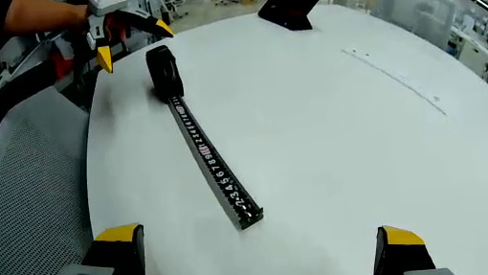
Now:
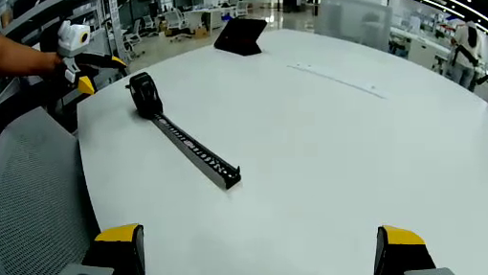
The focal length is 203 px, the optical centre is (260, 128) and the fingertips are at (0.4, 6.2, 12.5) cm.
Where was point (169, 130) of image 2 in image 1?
[183, 121]
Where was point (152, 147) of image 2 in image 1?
[166, 133]
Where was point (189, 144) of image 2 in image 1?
[200, 139]
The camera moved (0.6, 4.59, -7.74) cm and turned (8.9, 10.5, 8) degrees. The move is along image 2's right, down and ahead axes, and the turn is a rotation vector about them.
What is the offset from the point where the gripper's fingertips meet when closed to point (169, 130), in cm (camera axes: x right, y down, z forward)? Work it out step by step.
In image 1: (183, 121)
Lens distortion: small
Without the rotation = (183, 121) rotated by (-8.9, -10.5, -8) degrees = (138, 168)
Shift in y = 168 - 130 = 38 px
Pixels from centre = 168 - 128 = 40 px
Depth = (focal length × move down - pixels from centre × move ahead) / shift = (203 × 4.59 - 40 × (-7.74)) / 38 = (931.77 - (-309.6)) / 38 = 1241.37 / 38 = 32.7 cm
Right of the camera ≈ -15.6 cm
Down from the camera ≈ 0.4 cm
From the fingertips = (right, down, depth) - fingertips = (-15.6, 0.4, 32.7) - (0.4, 6.2, 12.5) = (-16.0, -5.8, 20.2) cm
Is that point where the fingertips would close? no
